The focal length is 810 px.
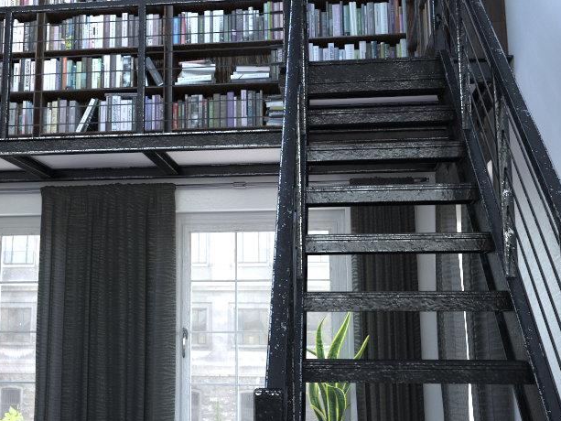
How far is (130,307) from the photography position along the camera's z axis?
5.32m

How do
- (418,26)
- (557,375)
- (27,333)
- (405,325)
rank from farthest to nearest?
(27,333) > (405,325) > (418,26) > (557,375)

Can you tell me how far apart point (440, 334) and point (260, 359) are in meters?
1.24

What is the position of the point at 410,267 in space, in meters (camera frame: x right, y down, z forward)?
(0.82, 0.36, 5.23)

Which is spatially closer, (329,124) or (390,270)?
(329,124)

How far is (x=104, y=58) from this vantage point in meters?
5.39

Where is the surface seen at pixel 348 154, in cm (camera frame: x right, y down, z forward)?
(23, -20, 284)

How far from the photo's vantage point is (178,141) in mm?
4595

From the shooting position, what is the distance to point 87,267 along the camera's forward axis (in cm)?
534

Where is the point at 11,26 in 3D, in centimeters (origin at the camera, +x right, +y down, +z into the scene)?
(-163, -111, 476)

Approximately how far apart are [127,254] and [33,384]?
1145 millimetres

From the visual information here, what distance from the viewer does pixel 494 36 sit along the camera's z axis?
2.35m

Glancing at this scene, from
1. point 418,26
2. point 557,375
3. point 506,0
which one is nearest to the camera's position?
point 557,375

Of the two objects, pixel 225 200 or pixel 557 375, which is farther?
pixel 225 200

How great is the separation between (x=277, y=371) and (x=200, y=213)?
14.0 feet

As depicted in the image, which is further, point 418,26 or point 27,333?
point 27,333

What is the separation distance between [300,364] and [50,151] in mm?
3060

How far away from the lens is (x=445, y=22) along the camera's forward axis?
11.4 feet

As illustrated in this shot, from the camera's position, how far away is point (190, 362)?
5467 mm

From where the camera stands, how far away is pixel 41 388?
5289 mm

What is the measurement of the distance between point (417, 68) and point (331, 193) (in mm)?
963

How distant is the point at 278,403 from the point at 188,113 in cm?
426

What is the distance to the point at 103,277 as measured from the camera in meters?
5.33
